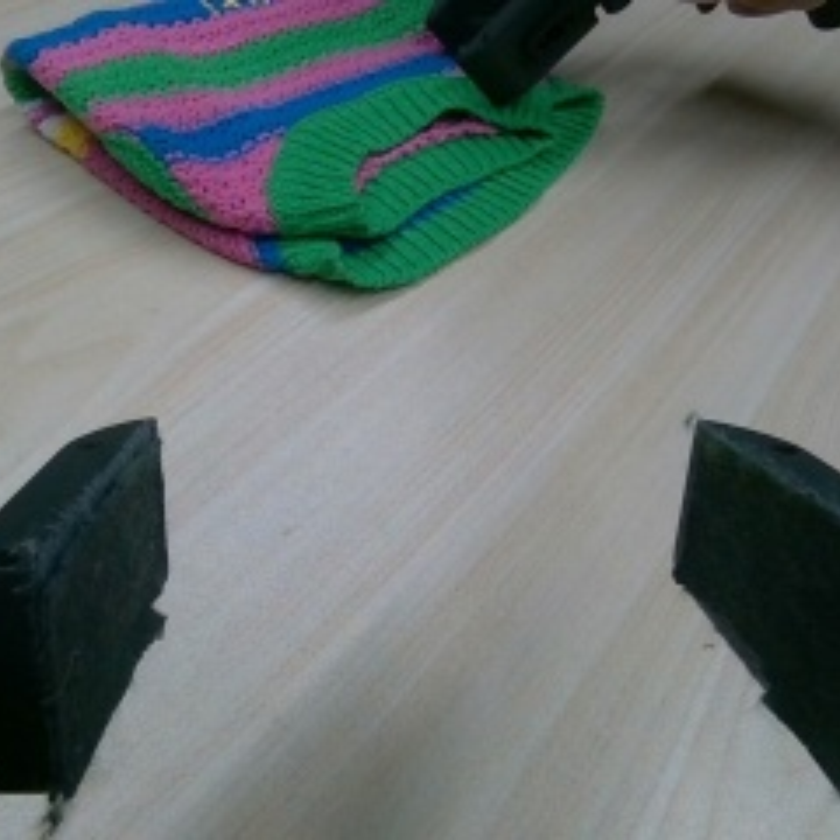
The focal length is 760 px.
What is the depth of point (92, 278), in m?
0.203
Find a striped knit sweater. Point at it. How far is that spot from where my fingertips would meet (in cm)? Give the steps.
Where the fingertips would meet: pixel (425, 463), depth ≈ 11.2 cm
Striped knit sweater: pixel (288, 124), depth ≈ 22.8 cm
Ahead = object depth - fingertip depth = 22.8 - 11.2 = 11.6 cm
Right of the fingertips ≈ -3.0 cm
Down from the fingertips ≈ -9.5 cm
Total distance = √(ahead² + right² + down²) = √(11.6² + (-3.0)² + (-9.5)²) = 15.3 cm
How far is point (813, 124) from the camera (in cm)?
29.6
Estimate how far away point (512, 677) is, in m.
0.145
